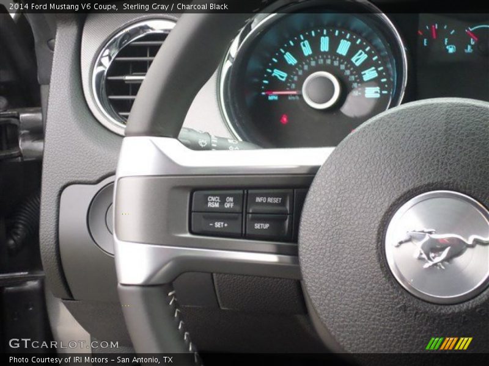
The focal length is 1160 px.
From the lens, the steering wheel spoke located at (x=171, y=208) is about 645 mm away.
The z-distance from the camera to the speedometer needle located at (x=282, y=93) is 914 mm.
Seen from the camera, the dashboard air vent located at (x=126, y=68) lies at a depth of 861 mm.
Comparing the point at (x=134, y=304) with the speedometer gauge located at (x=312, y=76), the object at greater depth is the speedometer gauge located at (x=312, y=76).
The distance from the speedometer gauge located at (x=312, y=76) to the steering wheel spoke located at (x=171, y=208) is 294 mm.
